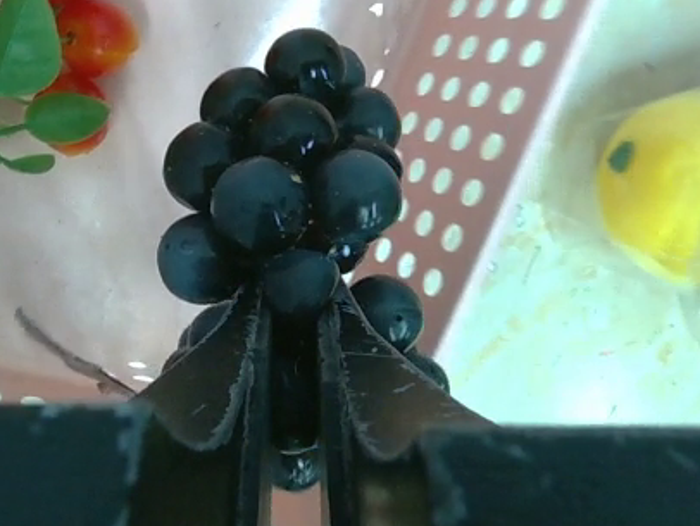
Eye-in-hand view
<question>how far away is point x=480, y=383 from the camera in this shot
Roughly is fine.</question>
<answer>around 33 cm</answer>
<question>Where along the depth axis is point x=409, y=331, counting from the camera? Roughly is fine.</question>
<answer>around 14 cm</answer>
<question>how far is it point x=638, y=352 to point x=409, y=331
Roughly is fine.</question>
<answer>around 26 cm</answer>
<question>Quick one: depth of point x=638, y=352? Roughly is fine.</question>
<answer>around 36 cm</answer>
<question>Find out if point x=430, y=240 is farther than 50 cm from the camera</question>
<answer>no</answer>
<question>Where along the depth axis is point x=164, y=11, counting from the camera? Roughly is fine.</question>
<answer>around 21 cm</answer>
